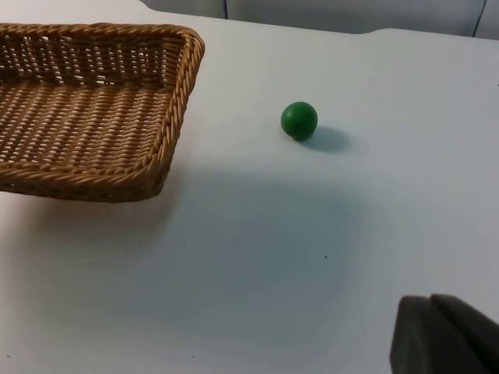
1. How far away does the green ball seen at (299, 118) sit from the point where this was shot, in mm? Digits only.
547
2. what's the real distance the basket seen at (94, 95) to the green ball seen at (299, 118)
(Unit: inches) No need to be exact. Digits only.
9
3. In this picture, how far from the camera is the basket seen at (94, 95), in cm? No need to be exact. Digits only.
51
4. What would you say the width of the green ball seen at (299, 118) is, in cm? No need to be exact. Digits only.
4
